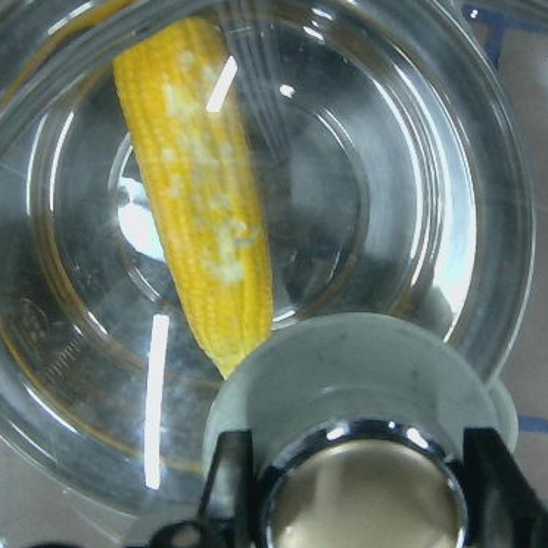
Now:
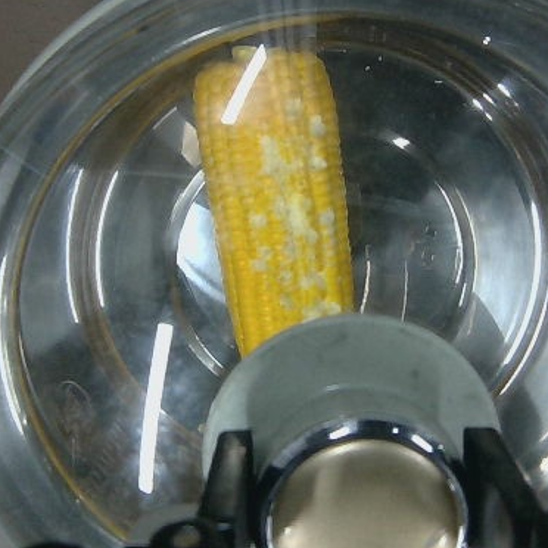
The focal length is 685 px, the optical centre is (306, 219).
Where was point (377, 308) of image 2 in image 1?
[295, 242]
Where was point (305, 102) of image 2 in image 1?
[201, 53]
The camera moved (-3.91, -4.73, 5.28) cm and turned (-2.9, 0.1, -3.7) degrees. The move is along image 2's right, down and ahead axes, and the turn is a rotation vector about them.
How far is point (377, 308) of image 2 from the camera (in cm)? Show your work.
In image 1: (295, 242)
Lens distortion: small
With the camera's turn undone = (295, 242) rotated by (2.9, -0.1, 3.7) degrees = (293, 207)
Disparity in y = 207 - 308 = -101 px
Pixels from centre = 207 - 219 = -12 px
Depth = (focal length * move down - pixels from centre * move ahead) / disparity = (685 * (-4.73) - (-12) * 5.28) / (-101) = (-3240.05 - (-63.36)) / (-101) = -3176.69 / (-101) = 31.5 cm
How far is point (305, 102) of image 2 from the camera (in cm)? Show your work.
In image 1: (201, 53)
Lens distortion: small
With the camera's turn undone = (201, 53) rotated by (2.9, -0.1, 3.7) degrees = (211, 9)
Disparity in x = 211 - 305 = -94 px
Pixels from centre = 211 - 306 = -95 px
Depth = (focal length * move right - pixels from centre * move ahead) / disparity = (685 * (-3.91) - (-95) * 5.28) / (-94) = (-2678.35 - (-501.6)) / (-94) = -2176.75 / (-94) = 23.2 cm
